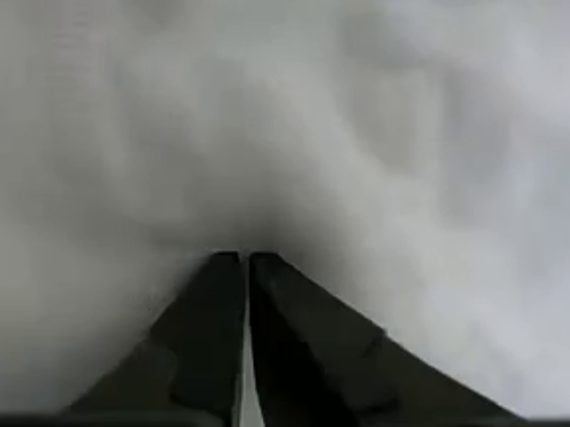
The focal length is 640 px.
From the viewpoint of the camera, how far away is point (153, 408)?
5.9cm

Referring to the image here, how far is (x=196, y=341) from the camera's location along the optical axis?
7.3 cm

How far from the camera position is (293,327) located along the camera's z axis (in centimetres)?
7.9

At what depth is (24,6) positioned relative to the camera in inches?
3.87

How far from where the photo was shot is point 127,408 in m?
0.058
